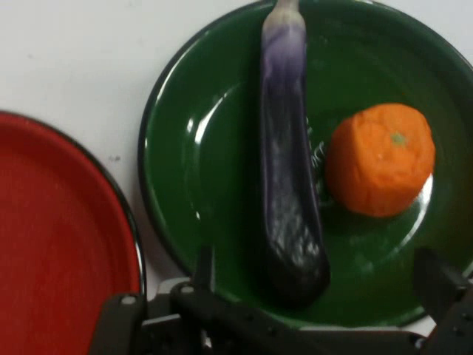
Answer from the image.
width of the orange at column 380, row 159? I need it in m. ~0.063 m
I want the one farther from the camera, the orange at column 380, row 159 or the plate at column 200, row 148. the plate
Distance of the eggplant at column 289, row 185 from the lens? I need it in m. ~0.256 m
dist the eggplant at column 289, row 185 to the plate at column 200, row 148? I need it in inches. ~2.9 in
